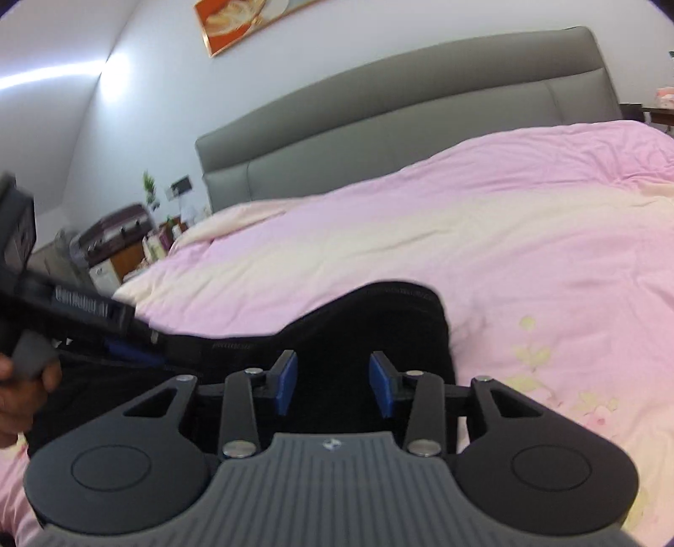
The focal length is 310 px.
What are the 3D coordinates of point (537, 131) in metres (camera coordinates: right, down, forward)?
(0.547, -0.402, 0.651)

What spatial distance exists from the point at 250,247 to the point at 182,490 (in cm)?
79.2

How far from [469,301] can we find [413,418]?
0.28m

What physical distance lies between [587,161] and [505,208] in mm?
343

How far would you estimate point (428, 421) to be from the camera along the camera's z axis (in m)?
0.07

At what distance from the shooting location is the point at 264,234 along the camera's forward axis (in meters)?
0.86

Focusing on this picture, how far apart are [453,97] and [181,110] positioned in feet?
4.85

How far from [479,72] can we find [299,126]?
0.79 metres

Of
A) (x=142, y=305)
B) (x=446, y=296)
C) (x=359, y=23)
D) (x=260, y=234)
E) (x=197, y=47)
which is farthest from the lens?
(x=197, y=47)

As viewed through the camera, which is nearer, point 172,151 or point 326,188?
point 326,188

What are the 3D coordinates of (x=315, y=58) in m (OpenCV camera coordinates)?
(-0.092, -1.016, 1.178)

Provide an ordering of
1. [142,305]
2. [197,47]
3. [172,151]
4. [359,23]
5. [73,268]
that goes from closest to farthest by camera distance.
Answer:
1. [142,305]
2. [359,23]
3. [197,47]
4. [172,151]
5. [73,268]

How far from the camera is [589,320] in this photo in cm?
21.3

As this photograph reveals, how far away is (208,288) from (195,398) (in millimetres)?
597

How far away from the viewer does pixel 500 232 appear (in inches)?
16.63

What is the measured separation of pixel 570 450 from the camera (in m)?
0.05

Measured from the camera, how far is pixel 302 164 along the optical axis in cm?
125.2

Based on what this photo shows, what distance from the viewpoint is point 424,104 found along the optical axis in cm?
101.1

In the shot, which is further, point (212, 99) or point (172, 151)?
point (172, 151)

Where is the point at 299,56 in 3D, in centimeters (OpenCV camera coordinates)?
(-16.6, -104.5, 119.3)

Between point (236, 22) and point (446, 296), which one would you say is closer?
point (446, 296)

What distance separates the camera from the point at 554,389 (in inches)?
6.99

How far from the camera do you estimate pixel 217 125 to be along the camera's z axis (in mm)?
1482
